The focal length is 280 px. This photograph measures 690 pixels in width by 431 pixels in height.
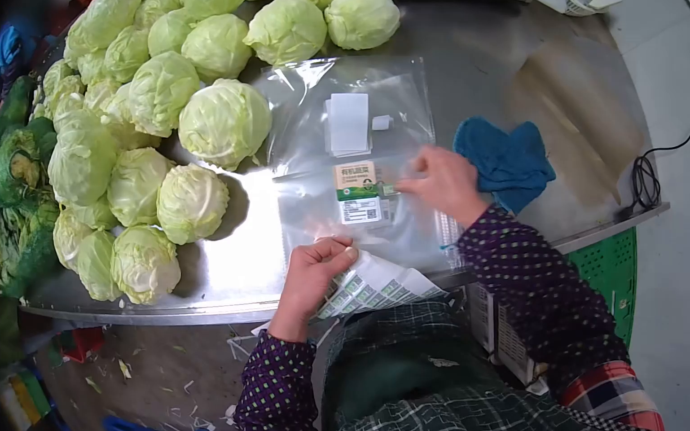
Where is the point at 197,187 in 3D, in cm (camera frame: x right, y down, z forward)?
(-20.6, -3.9, 34.4)

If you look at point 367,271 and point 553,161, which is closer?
point 367,271

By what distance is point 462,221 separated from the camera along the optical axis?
326 millimetres

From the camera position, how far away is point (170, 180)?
1.097ft

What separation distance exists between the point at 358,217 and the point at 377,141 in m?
0.177

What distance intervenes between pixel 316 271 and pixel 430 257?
0.606 feet

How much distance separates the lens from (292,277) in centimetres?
33.2

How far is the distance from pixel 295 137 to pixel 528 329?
1.423 ft

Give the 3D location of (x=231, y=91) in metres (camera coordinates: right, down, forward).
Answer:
(-0.154, -0.162, 0.318)

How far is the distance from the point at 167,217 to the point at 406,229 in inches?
13.93

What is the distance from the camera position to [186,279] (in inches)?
16.95

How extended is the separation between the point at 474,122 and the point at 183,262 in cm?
57.4

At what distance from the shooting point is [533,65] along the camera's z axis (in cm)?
43.1

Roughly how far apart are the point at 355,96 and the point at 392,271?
0.837 feet

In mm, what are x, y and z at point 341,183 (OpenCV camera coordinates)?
(-5, -47, 405)

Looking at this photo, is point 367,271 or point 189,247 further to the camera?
point 189,247

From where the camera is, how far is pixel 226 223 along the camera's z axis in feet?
1.456

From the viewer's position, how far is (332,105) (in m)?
0.382

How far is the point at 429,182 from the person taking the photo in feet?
1.175

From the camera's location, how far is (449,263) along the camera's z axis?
0.412 metres
